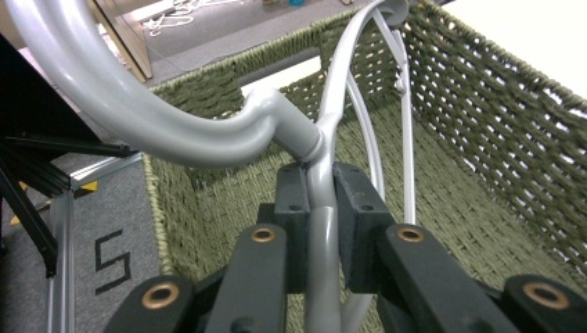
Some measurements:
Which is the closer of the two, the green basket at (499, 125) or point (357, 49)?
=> green basket at (499, 125)
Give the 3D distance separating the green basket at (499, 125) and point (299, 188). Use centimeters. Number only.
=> 21.6
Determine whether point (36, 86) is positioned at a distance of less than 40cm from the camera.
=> no
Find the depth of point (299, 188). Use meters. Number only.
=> 0.090
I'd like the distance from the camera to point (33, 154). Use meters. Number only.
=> 1.098
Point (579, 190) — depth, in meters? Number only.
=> 0.195
